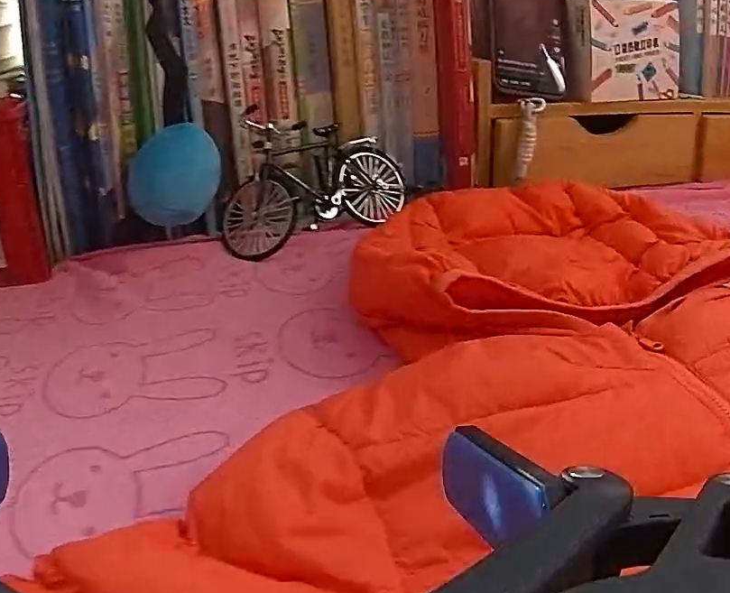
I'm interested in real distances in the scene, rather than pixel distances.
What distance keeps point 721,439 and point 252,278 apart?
32.8 cm

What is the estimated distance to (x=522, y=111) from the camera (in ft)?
1.797

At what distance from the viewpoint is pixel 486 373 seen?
0.288 metres

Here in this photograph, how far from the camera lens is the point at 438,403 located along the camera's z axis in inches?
11.19

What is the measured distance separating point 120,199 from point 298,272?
0.150m

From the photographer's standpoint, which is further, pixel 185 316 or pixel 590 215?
pixel 590 215

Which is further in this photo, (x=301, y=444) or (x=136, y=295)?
(x=136, y=295)

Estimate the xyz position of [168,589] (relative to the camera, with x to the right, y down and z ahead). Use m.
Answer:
(-0.059, 0.094, 0.192)

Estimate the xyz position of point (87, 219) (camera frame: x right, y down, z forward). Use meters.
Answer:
(-0.215, -0.060, 0.489)

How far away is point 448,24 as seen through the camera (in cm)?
51.6

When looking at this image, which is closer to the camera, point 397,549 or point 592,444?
point 397,549

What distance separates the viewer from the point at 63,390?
343mm

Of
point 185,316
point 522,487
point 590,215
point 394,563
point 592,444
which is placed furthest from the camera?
point 590,215

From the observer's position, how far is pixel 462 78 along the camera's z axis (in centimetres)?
53.2

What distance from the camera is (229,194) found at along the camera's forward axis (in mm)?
539

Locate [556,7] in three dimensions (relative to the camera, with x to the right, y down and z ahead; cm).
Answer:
(18.4, -25.6, 55.5)

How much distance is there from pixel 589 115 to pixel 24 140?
481 millimetres

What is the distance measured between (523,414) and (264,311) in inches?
8.04

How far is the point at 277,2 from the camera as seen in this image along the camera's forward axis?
0.493 meters

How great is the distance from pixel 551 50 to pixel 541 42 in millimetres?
12

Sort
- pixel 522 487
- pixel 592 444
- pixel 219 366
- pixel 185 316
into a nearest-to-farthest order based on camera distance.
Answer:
pixel 522 487
pixel 592 444
pixel 219 366
pixel 185 316

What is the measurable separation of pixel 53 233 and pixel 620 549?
48.7 centimetres

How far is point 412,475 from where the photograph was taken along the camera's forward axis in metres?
0.250
